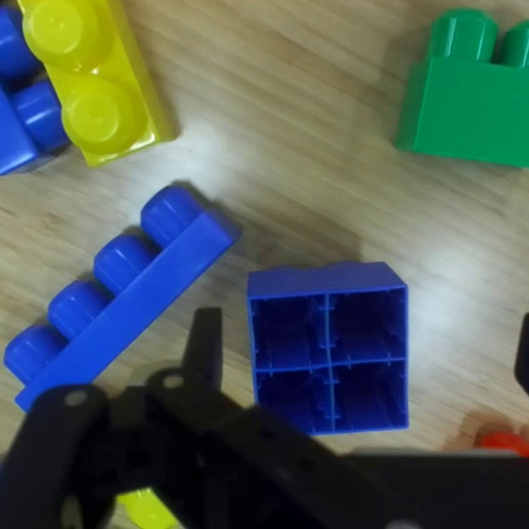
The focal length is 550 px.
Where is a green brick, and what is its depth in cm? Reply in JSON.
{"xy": [487, 111], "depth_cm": 22.3}
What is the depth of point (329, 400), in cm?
23.0
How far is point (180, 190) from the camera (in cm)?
24.3
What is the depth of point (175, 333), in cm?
28.0
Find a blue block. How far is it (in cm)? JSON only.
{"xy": [59, 354], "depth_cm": 25.4}
